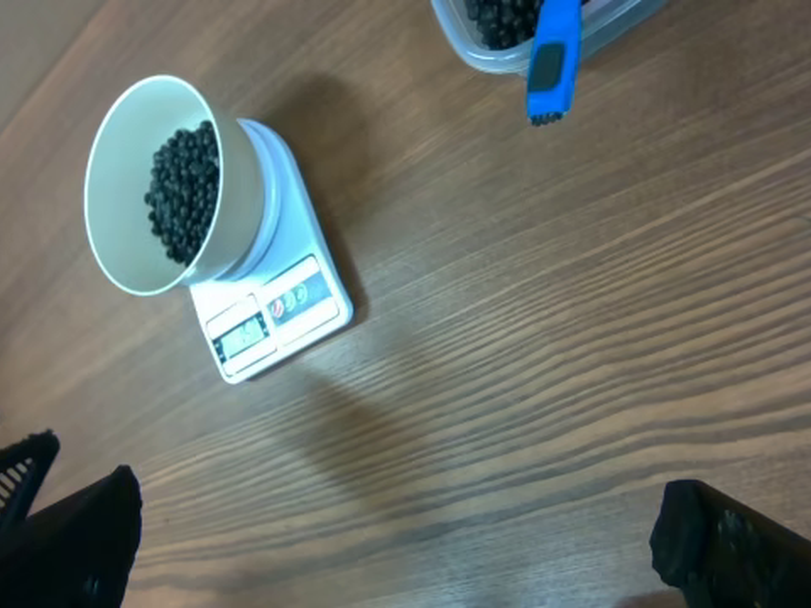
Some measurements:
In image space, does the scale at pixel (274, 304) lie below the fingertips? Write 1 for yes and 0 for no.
0
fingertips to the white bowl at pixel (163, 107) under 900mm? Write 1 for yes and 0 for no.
1
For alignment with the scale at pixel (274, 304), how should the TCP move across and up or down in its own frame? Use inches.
4.5in left, 4.8in down
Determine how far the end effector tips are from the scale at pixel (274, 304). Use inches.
About 15.1in
